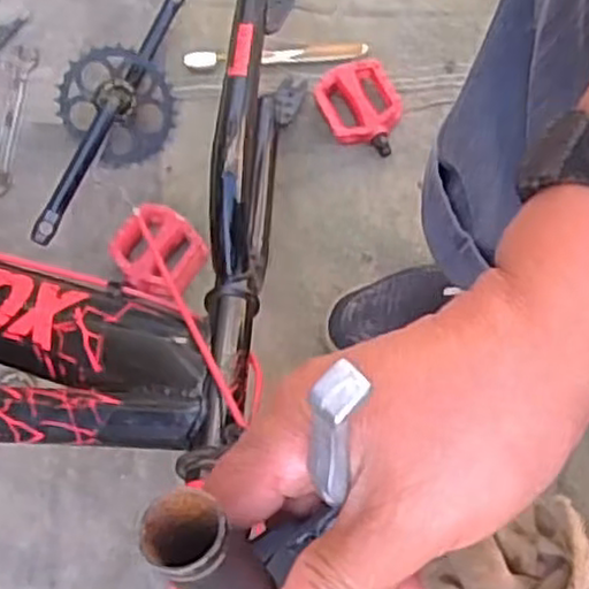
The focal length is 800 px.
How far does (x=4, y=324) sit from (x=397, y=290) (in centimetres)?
32.5

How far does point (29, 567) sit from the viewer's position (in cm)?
67.2

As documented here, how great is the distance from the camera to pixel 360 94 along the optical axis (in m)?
0.785

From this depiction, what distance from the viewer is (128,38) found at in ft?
2.784

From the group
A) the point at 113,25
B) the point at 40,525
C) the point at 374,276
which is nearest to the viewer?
the point at 40,525

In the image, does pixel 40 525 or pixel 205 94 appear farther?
pixel 205 94

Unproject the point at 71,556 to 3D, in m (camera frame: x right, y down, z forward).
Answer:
(-0.191, 0.224, 0.673)

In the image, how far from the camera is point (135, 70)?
786 mm

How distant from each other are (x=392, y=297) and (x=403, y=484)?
501mm

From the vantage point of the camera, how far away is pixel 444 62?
31.64 inches

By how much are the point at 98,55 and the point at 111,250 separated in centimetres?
18.3

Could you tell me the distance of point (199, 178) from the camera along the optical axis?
788 mm

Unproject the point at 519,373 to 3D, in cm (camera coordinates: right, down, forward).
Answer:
(5.9, 2.1, 20.7)

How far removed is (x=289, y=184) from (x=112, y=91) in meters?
0.186

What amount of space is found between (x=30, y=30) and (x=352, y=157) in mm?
352

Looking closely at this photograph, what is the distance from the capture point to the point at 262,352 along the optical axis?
72.8 centimetres

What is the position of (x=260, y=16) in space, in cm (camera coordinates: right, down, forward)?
(-2.8, -23.0, 69.3)

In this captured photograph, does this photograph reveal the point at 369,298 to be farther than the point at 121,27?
No

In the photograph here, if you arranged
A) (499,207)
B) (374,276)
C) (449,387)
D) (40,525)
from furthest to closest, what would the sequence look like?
(374,276), (40,525), (499,207), (449,387)

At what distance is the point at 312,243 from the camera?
765 millimetres

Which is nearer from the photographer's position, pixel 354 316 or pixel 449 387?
pixel 449 387

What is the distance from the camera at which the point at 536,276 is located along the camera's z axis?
0.215 meters

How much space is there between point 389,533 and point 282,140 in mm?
618
